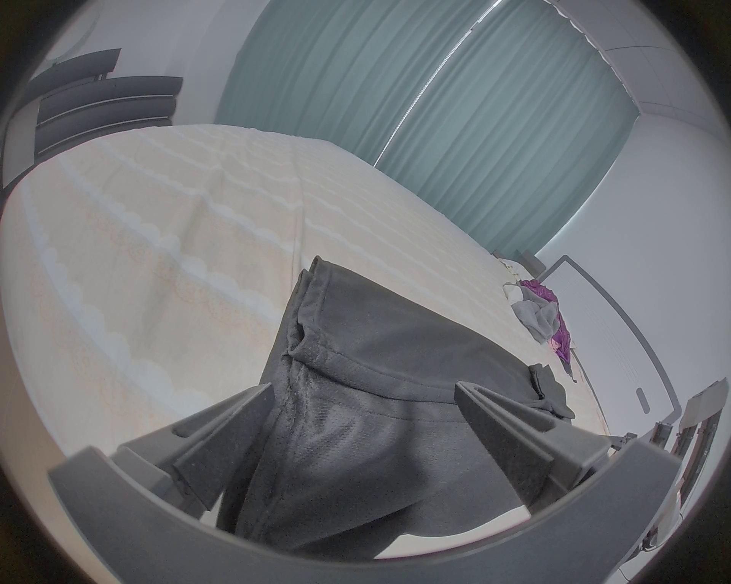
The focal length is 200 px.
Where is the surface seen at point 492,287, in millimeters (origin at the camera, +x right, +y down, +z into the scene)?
(421, -16, 580)

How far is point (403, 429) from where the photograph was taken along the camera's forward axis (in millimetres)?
112

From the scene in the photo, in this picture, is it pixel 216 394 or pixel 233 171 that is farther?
pixel 233 171

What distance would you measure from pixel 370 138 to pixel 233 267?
63.79 inches

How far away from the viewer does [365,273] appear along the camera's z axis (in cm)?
22.9

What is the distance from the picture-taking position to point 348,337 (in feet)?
0.473

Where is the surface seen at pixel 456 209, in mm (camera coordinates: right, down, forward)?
(769, -691, 1481)

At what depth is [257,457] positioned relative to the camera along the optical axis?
0.068m

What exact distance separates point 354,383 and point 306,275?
95 mm

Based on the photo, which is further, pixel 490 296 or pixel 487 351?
pixel 490 296

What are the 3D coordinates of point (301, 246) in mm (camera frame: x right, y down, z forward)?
(-65, -47, 195)

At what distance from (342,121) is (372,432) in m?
1.790

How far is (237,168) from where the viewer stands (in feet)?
0.789

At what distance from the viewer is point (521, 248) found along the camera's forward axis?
1.605 metres

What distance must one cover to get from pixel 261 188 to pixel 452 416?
0.342 metres

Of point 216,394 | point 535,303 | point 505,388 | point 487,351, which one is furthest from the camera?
point 535,303

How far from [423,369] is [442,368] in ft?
0.094

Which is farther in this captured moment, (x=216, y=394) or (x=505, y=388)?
(x=505, y=388)

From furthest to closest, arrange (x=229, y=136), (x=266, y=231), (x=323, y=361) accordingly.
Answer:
(x=229, y=136)
(x=266, y=231)
(x=323, y=361)

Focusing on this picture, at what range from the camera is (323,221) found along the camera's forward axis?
26.0 cm

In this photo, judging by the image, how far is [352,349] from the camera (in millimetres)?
138

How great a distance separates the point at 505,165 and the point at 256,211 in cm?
184.5

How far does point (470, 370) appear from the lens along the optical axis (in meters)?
0.199
